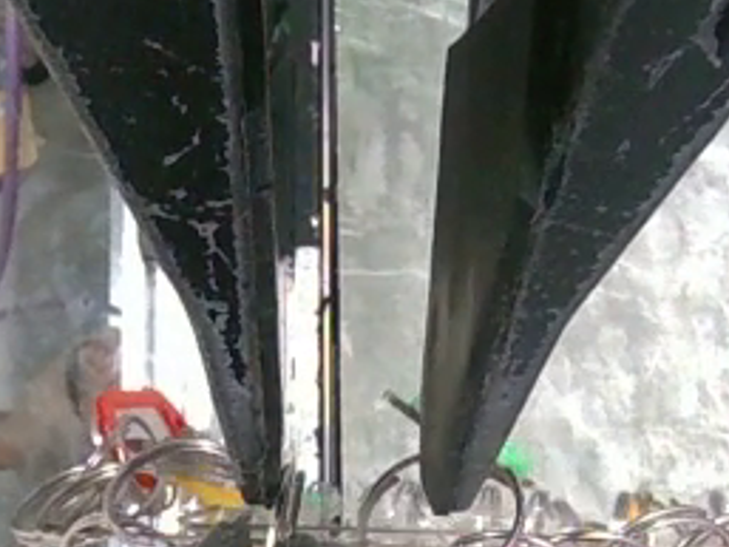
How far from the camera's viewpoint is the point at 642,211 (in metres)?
0.100

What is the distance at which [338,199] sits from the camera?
1.591 ft

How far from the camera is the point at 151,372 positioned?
486 millimetres

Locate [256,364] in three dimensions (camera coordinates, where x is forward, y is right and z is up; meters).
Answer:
(0.115, -0.011, -0.009)

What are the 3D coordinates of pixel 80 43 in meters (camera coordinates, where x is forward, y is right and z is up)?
(0.082, -0.020, 0.016)

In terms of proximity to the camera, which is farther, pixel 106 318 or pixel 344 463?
pixel 106 318

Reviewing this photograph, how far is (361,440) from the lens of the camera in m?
0.463

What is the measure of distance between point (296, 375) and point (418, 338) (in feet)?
0.178

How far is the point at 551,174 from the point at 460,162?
0.096ft

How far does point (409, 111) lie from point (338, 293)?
8.2cm

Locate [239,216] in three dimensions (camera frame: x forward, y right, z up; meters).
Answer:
(0.098, -0.011, 0.005)

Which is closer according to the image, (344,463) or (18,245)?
(344,463)

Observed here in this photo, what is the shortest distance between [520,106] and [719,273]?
373mm

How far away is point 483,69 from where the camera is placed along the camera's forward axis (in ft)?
0.375

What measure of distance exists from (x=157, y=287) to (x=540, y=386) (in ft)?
0.563

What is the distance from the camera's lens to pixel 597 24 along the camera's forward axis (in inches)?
3.31

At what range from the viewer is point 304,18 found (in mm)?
498

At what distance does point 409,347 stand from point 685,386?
0.111 metres

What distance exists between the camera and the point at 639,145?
92 millimetres

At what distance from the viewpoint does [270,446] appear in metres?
0.131
